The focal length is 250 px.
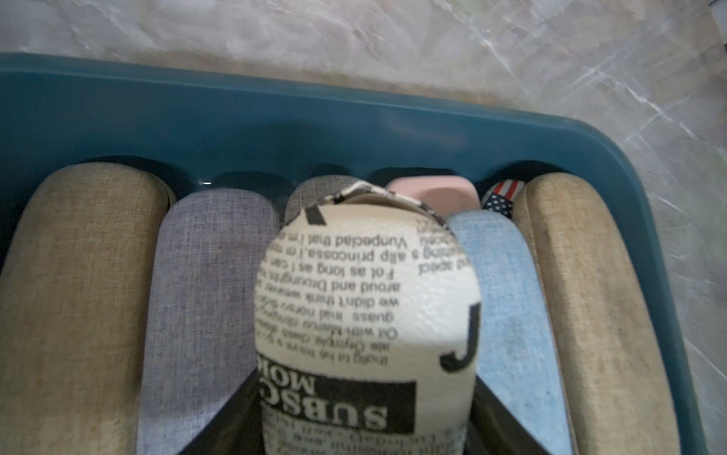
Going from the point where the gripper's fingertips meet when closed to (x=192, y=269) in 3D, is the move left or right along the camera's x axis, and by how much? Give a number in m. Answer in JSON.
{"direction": "left", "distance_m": 0.081}

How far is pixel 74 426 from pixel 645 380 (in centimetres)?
25.6

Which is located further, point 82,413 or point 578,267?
point 578,267

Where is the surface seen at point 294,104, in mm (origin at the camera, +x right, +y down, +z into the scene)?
(-31, -52, 118)

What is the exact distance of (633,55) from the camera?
29.0 centimetres

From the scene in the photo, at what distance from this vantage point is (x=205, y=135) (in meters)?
0.130

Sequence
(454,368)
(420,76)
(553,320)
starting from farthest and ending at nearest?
(420,76) > (553,320) > (454,368)

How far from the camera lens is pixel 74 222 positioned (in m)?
0.119

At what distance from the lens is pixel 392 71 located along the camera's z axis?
0.216 metres

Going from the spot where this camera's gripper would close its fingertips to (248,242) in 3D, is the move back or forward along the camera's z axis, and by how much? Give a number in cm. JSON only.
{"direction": "forward", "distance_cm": 3.8}

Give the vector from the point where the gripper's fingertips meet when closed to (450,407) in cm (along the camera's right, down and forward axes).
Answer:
(2.1, -0.9, -3.3)

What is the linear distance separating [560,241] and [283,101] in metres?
0.157

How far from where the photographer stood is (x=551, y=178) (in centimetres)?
15.2

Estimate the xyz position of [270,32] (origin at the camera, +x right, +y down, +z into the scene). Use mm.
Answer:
(-71, -139, 197)

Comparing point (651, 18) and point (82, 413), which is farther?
point (651, 18)

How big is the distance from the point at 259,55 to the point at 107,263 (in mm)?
160

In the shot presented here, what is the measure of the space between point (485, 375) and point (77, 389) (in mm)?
173

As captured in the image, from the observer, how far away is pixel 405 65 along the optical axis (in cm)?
21.9

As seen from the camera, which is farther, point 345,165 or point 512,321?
point 345,165

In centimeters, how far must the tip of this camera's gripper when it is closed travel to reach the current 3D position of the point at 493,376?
6.2

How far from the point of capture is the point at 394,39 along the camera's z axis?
0.728ft

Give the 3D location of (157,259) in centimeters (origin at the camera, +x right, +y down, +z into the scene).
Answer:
(-9.8, 1.6, 12.2)

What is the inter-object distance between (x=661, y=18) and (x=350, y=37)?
0.405 meters

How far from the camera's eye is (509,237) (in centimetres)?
13.7

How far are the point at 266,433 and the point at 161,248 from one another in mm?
99

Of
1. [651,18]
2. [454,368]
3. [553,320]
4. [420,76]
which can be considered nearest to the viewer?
[454,368]

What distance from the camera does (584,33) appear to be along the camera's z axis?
0.912ft
